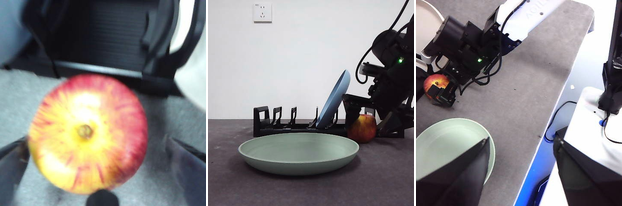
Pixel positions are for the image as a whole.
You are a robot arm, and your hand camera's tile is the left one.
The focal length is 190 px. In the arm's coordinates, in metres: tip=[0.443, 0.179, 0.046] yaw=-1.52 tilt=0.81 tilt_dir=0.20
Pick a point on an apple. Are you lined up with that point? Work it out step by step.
Apple: at (87, 133)
Going straight down, the gripper lands at: (99, 139)
Offset right in the image: about 0.000 m
Offset up in the image: about -0.006 m (measured in the arm's xy plane; from this camera angle, the point appears above the landing spot)
Image right, in the arm's axes = (cos(yaw), sin(yaw)) = (cos(-1.52), sin(-1.52)) = (0.051, -0.999)
Image up, in the arm's axes = (-sin(yaw), cos(yaw)) = (0.999, 0.051)
Move = offset right * image right + offset up * image up = 0.000 * (0.051, -0.999) + (-0.006) * (0.999, 0.051) = (-0.006, 0.000) m
New position = tip + move = (0.443, 0.179) + (-0.006, 0.000) = (0.437, 0.179) m
Length of the move = sqrt((-0.006)^2 + 0.000^2) = 0.006 m
Lined up (within 0.02 m)? 0.006 < 0.02, so yes
